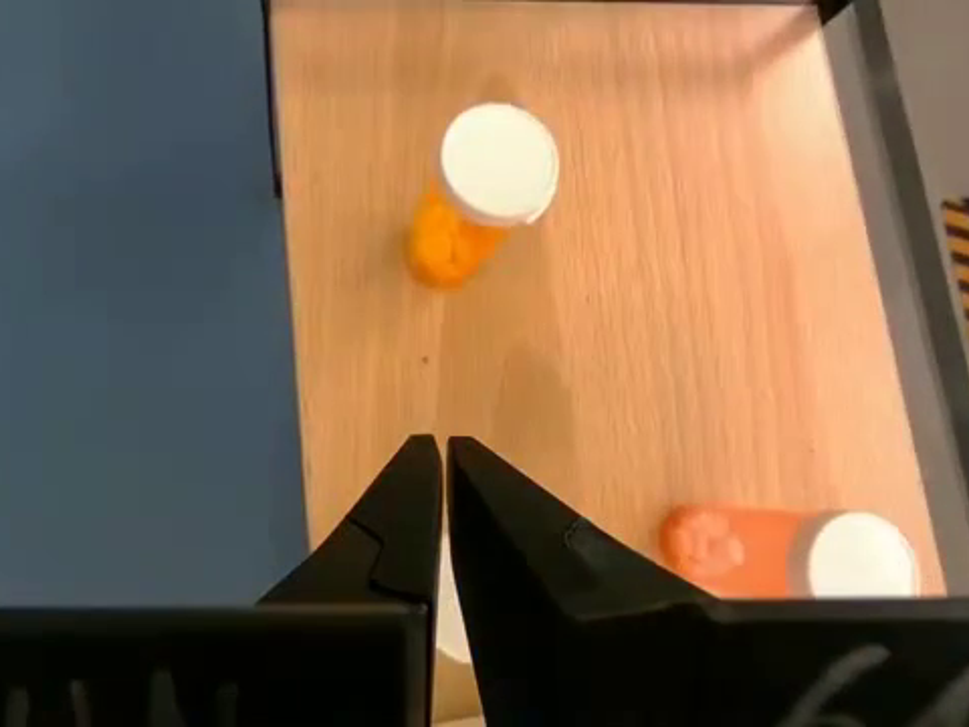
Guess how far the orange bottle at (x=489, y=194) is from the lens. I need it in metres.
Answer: About 0.14 m
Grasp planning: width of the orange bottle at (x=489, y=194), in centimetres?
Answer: About 2 cm
